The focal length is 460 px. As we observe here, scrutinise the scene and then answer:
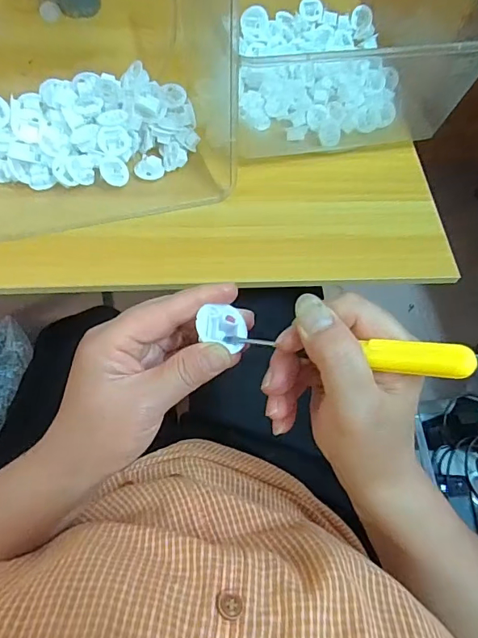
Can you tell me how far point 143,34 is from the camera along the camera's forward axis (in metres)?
0.667

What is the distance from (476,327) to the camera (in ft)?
4.015

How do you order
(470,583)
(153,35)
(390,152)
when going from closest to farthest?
(470,583) → (390,152) → (153,35)

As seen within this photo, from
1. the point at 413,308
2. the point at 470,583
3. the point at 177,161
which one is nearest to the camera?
the point at 470,583

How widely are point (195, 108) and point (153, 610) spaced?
0.506m

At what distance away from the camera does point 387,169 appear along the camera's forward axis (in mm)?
569

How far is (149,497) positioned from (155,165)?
35.9cm

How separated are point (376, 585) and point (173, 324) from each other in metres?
0.179

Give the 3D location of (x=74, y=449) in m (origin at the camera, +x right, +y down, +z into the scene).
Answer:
(-0.090, 0.072, 0.255)

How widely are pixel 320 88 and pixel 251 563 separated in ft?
1.891

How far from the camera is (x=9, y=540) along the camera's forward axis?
26.8cm

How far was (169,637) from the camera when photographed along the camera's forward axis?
20.1 cm

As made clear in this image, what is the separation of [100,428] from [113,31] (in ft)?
2.094

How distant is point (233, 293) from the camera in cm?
27.5

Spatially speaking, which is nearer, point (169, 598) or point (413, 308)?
point (169, 598)

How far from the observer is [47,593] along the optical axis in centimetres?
21.6

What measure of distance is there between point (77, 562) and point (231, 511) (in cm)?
10.1

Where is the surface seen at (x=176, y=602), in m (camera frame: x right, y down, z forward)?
(-0.029, 0.133, 0.217)

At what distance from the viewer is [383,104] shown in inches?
23.91

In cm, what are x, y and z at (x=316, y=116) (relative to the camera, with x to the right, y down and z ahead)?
(9.9, -25.7, 58.9)

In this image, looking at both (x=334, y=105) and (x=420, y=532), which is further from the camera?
(x=334, y=105)

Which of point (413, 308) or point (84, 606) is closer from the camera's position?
point (84, 606)

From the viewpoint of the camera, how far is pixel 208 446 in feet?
1.298
